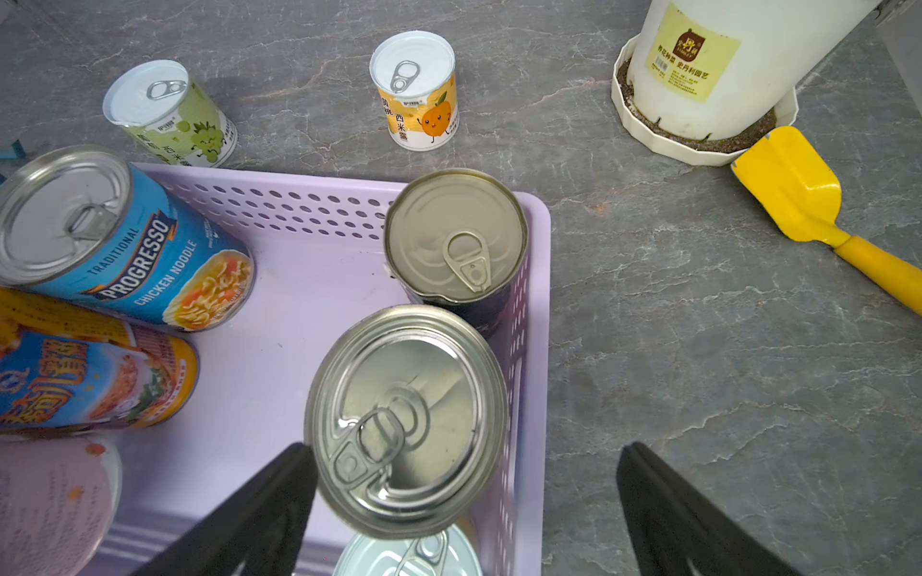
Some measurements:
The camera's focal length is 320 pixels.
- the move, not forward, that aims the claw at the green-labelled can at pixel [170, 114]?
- Left by 257 millimeters, up by 82 millimeters.
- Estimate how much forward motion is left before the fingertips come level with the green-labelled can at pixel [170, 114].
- 245 millimeters.
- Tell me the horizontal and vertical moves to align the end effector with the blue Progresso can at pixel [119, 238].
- Left by 196 millimeters, up by 26 millimeters.
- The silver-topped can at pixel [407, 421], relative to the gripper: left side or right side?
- Left.
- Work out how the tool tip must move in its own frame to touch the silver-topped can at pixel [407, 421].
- Left by 25 millimeters, down by 23 millimeters, forward by 35 millimeters.
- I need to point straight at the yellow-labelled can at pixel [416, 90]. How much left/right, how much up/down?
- Left by 42 millimeters, up by 100 millimeters.
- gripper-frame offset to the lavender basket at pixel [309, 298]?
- Left by 133 millimeters, down by 48 millimeters, forward by 175 millimeters.
